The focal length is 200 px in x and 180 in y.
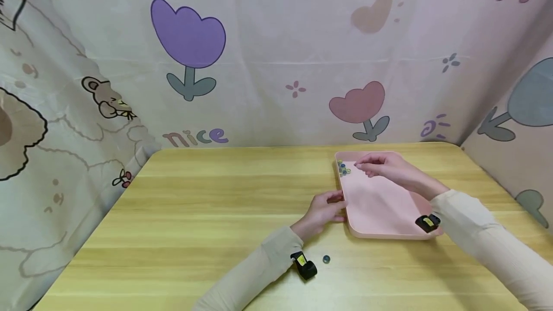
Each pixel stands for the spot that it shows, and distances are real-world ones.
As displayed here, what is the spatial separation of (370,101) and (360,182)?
0.248m

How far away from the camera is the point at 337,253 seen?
15.89 inches

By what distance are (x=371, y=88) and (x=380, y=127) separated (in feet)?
0.529

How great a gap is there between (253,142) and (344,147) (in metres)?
0.300

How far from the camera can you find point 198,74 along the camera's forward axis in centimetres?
47.6

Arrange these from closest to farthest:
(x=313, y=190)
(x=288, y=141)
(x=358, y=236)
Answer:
(x=358, y=236) < (x=313, y=190) < (x=288, y=141)

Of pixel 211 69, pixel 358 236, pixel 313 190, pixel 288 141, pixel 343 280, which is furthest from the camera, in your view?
pixel 288 141

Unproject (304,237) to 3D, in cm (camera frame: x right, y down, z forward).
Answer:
(4.3, 17.4, 37.8)

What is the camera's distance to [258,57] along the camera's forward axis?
0.445 meters

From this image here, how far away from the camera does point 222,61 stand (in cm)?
45.5

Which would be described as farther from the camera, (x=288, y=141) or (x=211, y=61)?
(x=288, y=141)

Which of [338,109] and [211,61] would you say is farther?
[338,109]

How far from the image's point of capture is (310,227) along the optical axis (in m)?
0.378

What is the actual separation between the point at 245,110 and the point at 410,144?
1.759ft

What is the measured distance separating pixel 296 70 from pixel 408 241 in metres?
0.482

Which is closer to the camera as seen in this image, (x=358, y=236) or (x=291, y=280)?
(x=291, y=280)

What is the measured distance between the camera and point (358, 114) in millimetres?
580

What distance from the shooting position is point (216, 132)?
2.057 ft

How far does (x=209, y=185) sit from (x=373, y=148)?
51.1 centimetres

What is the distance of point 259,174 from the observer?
22.64 inches

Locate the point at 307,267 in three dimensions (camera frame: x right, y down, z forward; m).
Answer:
(0.045, 0.223, 0.356)

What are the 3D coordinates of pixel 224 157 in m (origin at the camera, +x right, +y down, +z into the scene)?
(-0.183, 0.009, 0.637)

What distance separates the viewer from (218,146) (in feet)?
2.215
